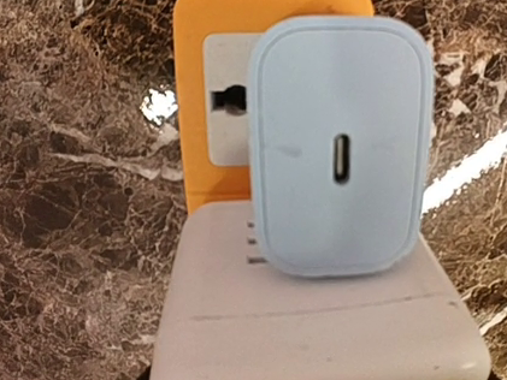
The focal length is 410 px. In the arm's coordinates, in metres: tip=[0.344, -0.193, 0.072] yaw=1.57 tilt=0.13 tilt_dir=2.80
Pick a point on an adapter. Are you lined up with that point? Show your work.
Adapter: at (222, 13)
Going straight down, the gripper lands at: (311, 242)
Offset right in the picture ≈ -0.020 m
Offset up in the picture ≈ 0.081 m
Picture right, in the arm's axes = (cos(yaw), sin(yaw)) = (cos(1.57), sin(1.57)) = (0.001, 1.000)
Picture up, in the arm's axes = (-sin(yaw), cos(yaw)) = (-1.000, 0.001)
Move = offset right × picture right + offset up × picture up = -0.020 × (0.001, 1.000) + 0.081 × (-1.000, 0.001) = (-0.081, -0.020) m
Goal = tip + move = (0.344, -0.193) + (-0.081, -0.020) = (0.263, -0.213) m
Length of the move = √((-0.081)² + (-0.020)²) = 0.083 m
Lined up (within 0.02 m)? 0.083 ≥ 0.02, so no
